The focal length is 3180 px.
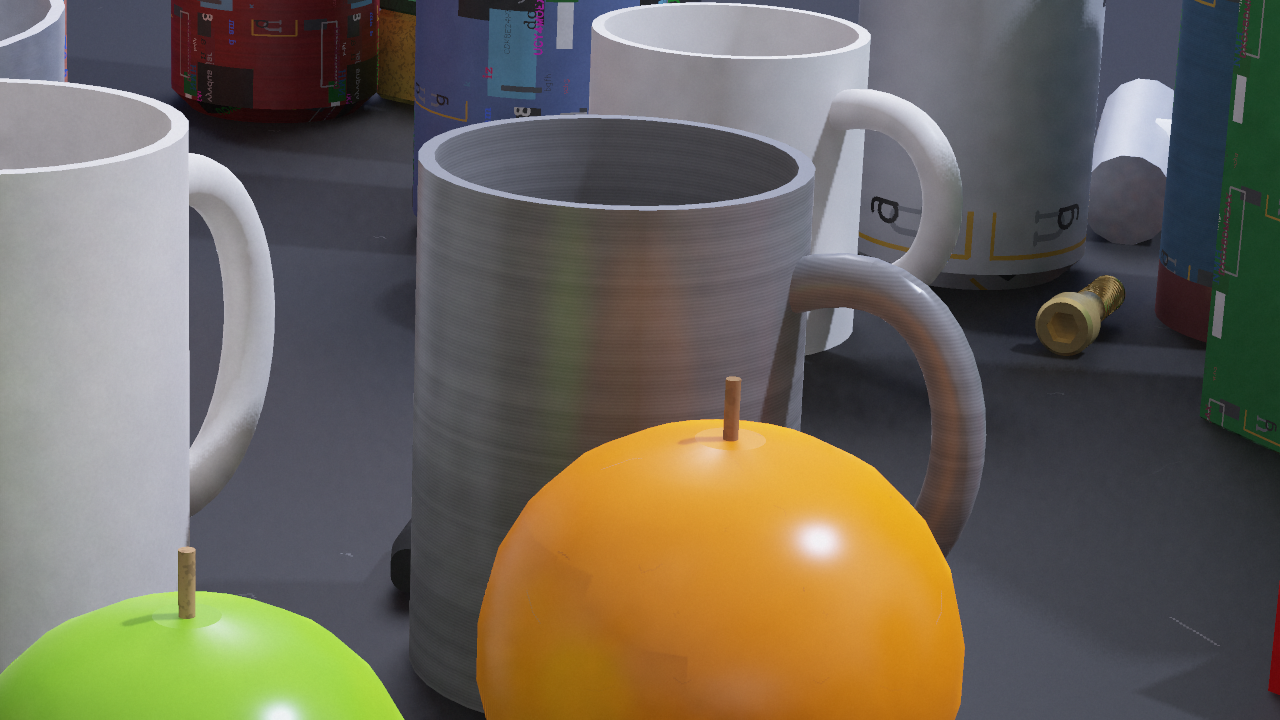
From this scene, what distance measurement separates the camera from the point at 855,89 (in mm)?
794

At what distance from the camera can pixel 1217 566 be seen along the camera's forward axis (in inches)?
26.65

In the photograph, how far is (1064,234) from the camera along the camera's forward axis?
875 millimetres

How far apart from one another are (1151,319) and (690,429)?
1.181 feet

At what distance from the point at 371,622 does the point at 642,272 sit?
112 mm

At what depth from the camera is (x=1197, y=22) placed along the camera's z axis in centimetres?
82.3

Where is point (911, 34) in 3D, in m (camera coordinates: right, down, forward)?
(0.073, -0.088, 0.856)

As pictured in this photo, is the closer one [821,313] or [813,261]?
[813,261]

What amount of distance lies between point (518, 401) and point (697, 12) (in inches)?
11.71

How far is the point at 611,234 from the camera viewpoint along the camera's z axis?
1.818 feet

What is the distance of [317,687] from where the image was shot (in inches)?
17.76

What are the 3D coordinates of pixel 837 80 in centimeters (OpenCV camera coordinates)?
(4.9, -7.0, 79.4)

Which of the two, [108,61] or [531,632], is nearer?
[531,632]

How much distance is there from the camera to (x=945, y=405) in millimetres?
572

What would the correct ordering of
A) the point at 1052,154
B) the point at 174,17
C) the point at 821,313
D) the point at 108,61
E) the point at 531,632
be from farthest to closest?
1. the point at 108,61
2. the point at 174,17
3. the point at 1052,154
4. the point at 821,313
5. the point at 531,632

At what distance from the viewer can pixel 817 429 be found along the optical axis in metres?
0.75

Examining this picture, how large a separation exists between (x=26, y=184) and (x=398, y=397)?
9.65 inches
